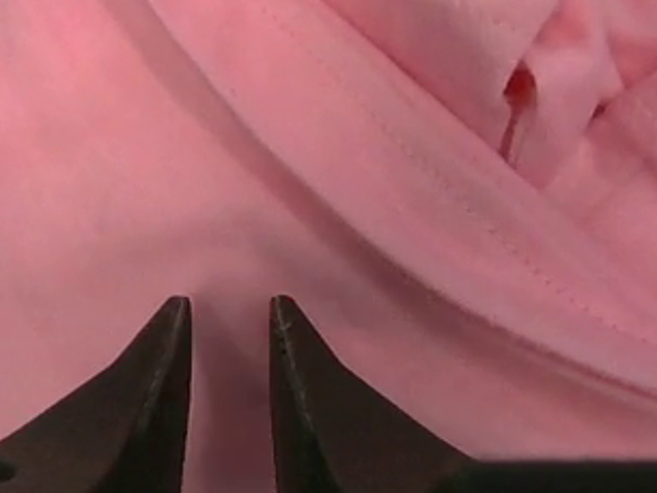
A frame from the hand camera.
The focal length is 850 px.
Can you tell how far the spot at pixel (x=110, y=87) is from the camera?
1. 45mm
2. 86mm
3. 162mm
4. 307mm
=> 3. 162mm
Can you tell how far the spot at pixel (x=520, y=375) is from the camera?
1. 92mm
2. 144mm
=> 2. 144mm
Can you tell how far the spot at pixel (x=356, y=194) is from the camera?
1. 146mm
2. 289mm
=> 1. 146mm
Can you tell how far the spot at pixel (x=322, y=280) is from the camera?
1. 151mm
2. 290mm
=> 1. 151mm
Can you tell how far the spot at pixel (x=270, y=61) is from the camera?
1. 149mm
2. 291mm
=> 1. 149mm
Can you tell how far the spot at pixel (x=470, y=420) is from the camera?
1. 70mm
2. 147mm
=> 2. 147mm
